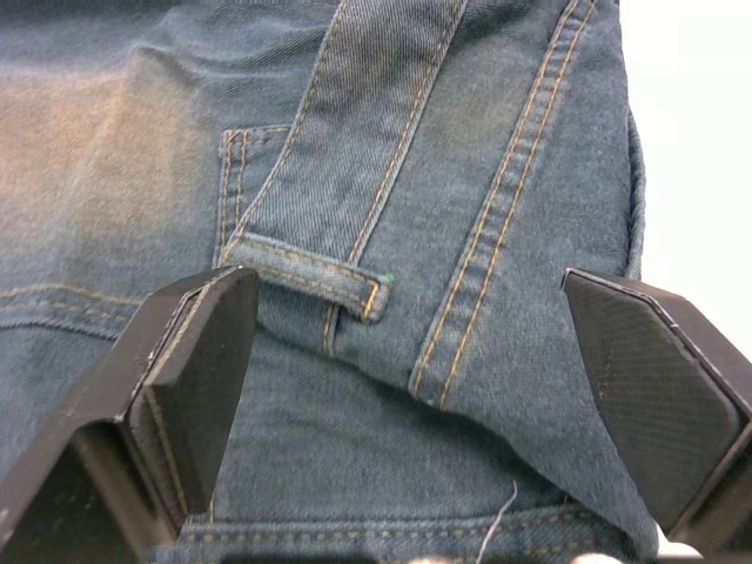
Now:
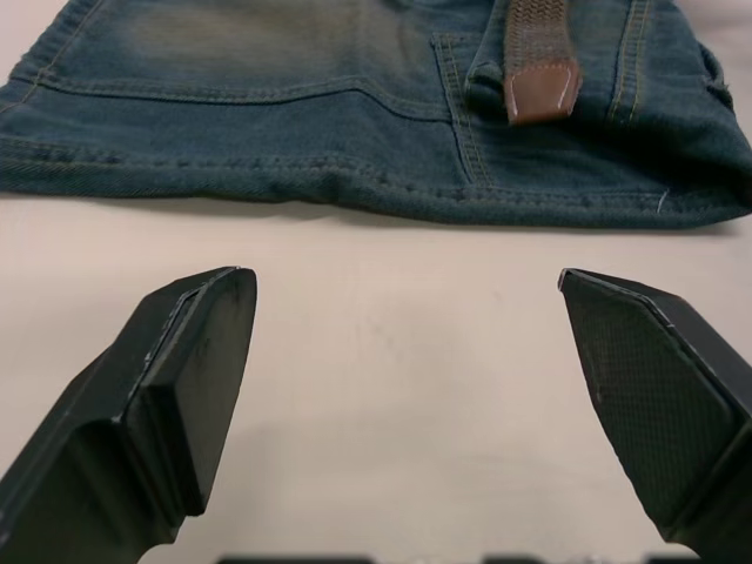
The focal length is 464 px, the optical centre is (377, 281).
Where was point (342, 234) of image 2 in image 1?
hidden
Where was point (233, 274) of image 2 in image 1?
on the gripper
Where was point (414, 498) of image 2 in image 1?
out of view
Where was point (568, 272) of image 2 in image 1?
on the gripper
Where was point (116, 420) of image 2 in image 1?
on the gripper
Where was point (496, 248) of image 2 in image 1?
hidden
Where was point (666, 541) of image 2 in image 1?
on the gripper
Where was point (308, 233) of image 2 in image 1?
hidden
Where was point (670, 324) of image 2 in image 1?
on the gripper
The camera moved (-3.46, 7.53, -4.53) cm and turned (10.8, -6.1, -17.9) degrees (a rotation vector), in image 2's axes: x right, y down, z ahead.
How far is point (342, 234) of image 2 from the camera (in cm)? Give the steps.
Same point in image 1: hidden, so can't triangulate
Depth ≈ 18.3 cm
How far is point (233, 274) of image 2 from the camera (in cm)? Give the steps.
Same point in image 1: it moves with the camera, so can't triangulate
Depth ≈ 8.4 cm
